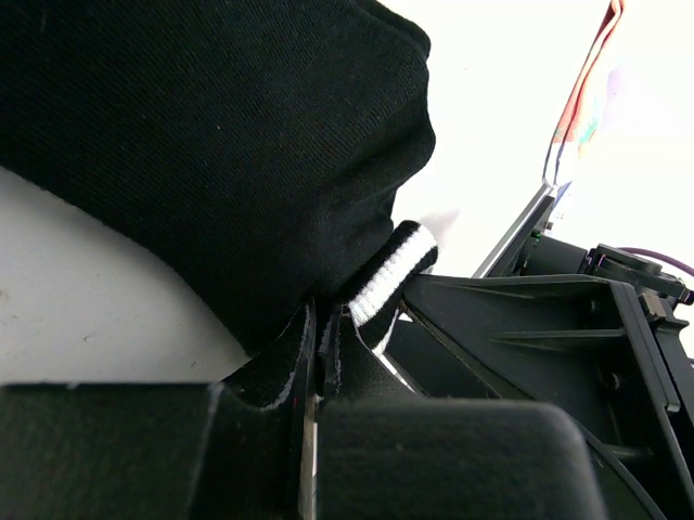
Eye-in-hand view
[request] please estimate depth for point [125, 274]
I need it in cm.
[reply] Roughly 9.2cm.
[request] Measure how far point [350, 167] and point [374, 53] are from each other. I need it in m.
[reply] Roughly 0.033m.
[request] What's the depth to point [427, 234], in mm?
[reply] Roughly 178mm.
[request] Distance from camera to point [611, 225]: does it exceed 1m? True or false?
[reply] False.
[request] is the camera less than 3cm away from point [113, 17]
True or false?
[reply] False.
